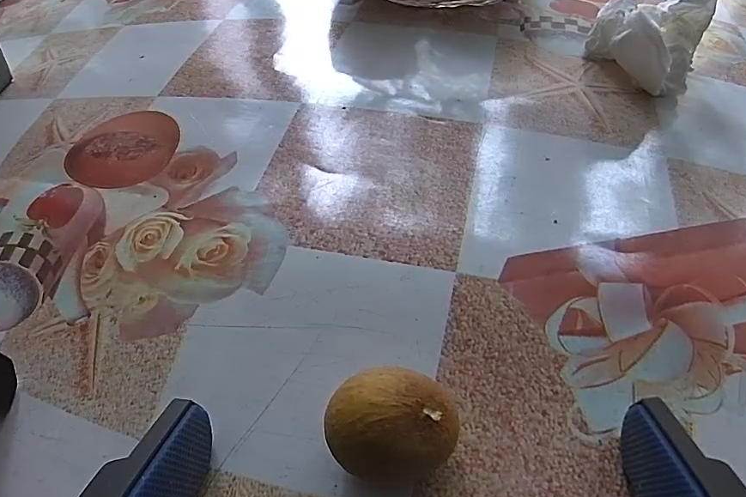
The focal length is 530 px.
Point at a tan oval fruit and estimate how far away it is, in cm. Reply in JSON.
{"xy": [391, 426], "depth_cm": 9.6}
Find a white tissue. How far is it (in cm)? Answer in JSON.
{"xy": [649, 39], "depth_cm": 16.4}
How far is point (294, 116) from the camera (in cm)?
17.9
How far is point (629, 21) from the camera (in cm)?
16.8
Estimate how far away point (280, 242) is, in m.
0.146
